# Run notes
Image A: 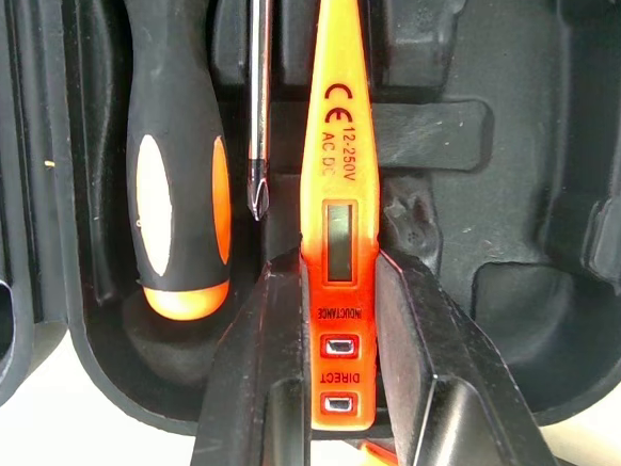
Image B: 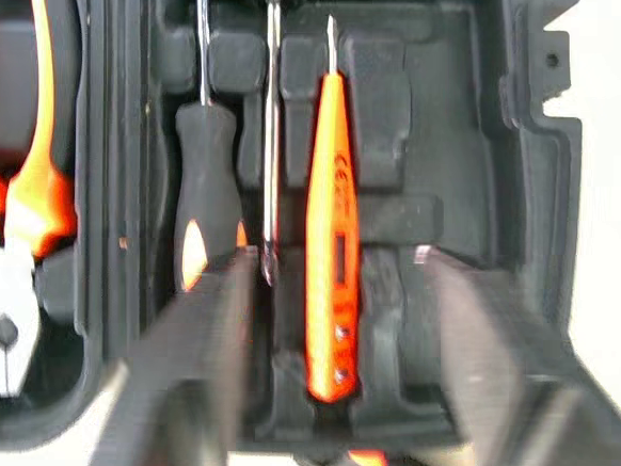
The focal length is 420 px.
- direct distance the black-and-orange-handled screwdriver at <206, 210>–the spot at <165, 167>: 0.020 m
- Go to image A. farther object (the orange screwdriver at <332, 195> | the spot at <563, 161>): The spot at <563, 161>
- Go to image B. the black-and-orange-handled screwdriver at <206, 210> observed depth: 0.133 m
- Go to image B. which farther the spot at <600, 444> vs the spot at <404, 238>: The spot at <404, 238>
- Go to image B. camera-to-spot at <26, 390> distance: 0.133 m
